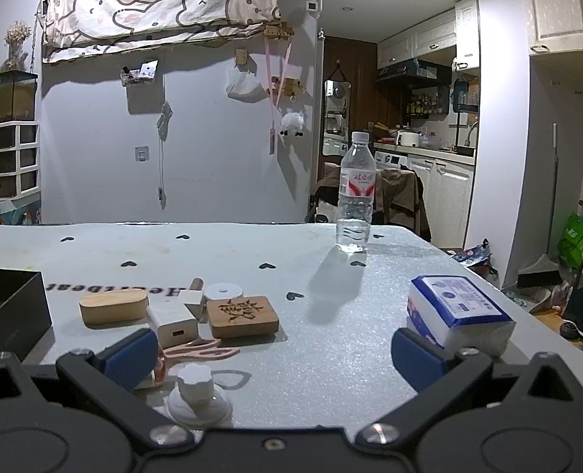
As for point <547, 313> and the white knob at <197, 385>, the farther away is point <547, 313>.
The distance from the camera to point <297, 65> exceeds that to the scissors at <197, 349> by 37.1 in.
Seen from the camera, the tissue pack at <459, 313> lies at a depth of 13.2 in.
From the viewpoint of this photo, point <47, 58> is 41.9 in away.
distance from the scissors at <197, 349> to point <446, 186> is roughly 87.4 in
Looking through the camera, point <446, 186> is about 86.8 in away.
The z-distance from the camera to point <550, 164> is 58.1 in.
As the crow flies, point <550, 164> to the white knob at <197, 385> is 75.7 in.
